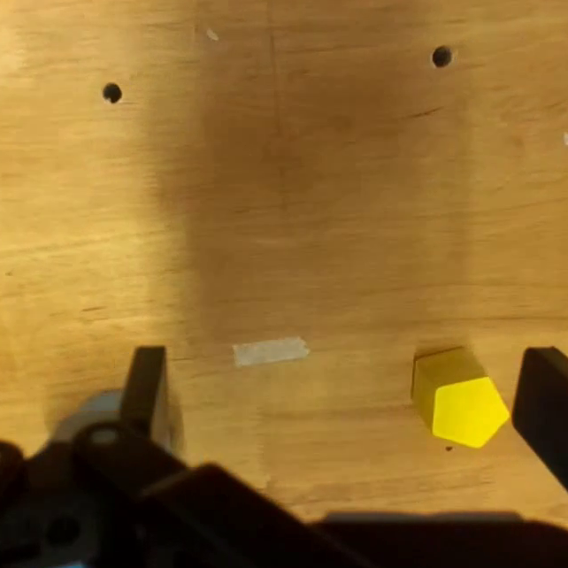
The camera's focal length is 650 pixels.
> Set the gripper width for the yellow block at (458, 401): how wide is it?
3.9 centimeters
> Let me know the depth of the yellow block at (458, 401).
33.1 centimeters
